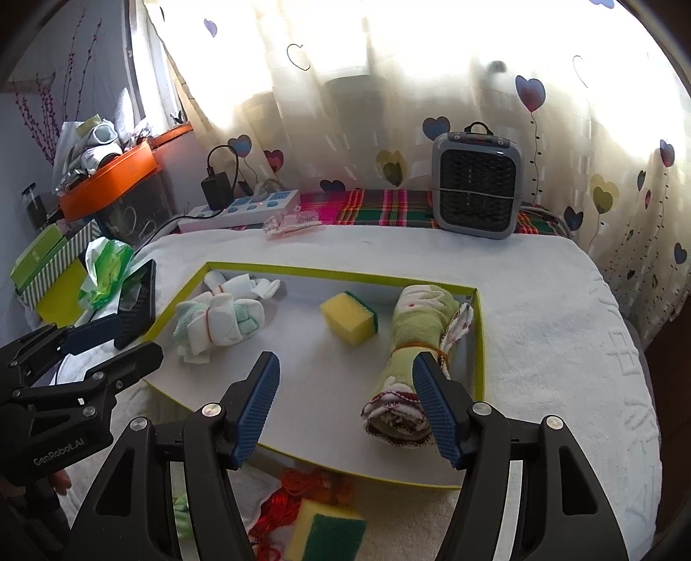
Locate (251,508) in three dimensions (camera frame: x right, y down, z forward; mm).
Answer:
(-53, 128, 109)

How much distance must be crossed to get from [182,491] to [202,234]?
0.39 meters

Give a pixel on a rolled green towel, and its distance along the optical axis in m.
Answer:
(415, 341), 0.154 m

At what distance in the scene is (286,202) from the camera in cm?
41.7

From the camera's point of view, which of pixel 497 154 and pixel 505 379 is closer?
pixel 505 379

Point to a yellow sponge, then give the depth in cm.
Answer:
(348, 317), 19.1 cm

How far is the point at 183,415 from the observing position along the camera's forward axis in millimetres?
177

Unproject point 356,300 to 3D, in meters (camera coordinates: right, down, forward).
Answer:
(0.010, 0.009, 0.202)

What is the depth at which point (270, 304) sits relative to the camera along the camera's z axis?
252mm

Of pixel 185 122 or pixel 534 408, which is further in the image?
pixel 185 122

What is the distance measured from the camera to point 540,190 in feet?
1.20

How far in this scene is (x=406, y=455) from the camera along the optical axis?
0.14m

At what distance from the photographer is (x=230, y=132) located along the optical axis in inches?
15.19

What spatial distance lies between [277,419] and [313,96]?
16.74 inches

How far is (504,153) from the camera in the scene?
230 millimetres

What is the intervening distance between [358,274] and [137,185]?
0.57 metres

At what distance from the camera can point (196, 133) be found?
16.33 inches

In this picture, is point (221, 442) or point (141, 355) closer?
point (221, 442)

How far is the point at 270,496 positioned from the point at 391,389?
97mm
